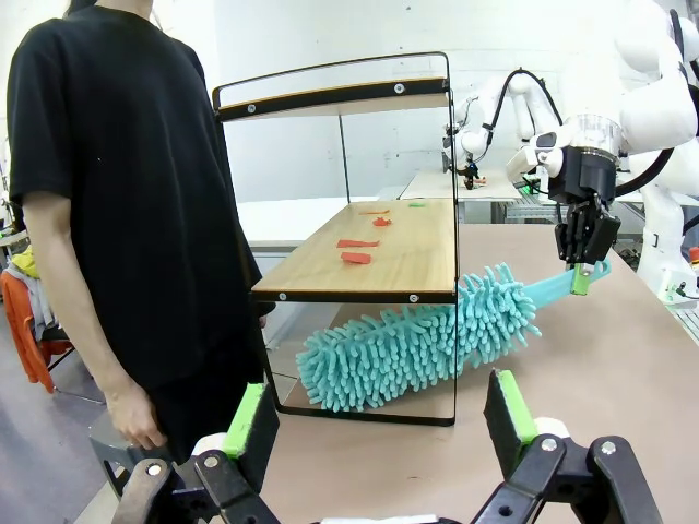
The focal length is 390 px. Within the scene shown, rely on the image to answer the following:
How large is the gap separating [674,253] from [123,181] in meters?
1.14

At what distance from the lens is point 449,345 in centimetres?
40.0

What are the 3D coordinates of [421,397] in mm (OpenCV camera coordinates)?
(75, 138, 449)

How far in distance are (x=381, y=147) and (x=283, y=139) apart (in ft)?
3.35

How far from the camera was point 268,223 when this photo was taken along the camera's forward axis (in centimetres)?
141.0

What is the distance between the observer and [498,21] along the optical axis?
9.032ft

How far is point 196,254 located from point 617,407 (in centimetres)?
60.7

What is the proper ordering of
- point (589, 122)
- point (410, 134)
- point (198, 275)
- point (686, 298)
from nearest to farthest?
point (589, 122)
point (198, 275)
point (686, 298)
point (410, 134)

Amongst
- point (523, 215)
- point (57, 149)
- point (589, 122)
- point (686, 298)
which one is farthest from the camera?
point (523, 215)

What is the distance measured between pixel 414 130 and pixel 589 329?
2.98 metres

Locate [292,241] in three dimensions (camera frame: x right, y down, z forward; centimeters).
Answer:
(-20.0, -12.2, 118.3)

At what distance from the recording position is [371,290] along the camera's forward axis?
359 millimetres

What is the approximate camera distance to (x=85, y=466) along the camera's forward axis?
4.260ft

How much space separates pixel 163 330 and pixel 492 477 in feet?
1.50

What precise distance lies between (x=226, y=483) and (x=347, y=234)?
46.0 cm

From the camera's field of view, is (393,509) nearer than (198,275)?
Yes

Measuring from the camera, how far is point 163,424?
54.5 cm

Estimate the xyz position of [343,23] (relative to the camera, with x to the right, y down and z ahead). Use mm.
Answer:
(-130, -2328, 3025)

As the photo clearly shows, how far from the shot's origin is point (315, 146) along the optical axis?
121.07 inches

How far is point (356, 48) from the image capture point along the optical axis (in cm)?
309.7

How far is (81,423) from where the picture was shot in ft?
5.10

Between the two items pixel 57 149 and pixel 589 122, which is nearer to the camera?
pixel 57 149

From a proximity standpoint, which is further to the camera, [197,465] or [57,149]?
[57,149]
